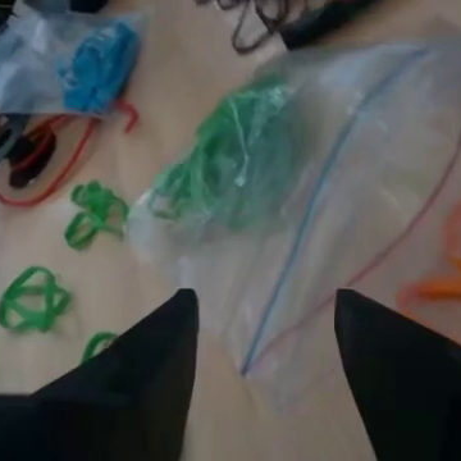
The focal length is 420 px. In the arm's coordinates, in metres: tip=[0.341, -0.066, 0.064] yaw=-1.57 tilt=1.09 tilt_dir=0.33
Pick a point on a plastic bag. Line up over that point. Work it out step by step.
Plastic bag: at (387, 97)
Spot straight below the gripper: (354, 375)
Gap right in the image ≈ 0.043 m
Gap up in the image ≈ 0.129 m
Image right, in the arm's axes = (cos(yaw), sin(yaw)) = (cos(-1.57), sin(-1.57)) = (0.001, -1.000)
Image up, in the arm's axes = (-sin(yaw), cos(yaw)) = (1.000, 0.001)
Move = gap right × image right + gap up × image up = 0.043 × (0.001, -1.000) + 0.129 × (1.000, 0.001) = (0.129, -0.043) m
Goal = tip + move = (0.341, -0.066) + (0.129, -0.043) = (0.470, -0.109) m
Length of the move = √(0.129² + (-0.043)²) = 0.136 m
Lined up before moving (within 0.02 m)? 0.136 ≥ 0.02, so no
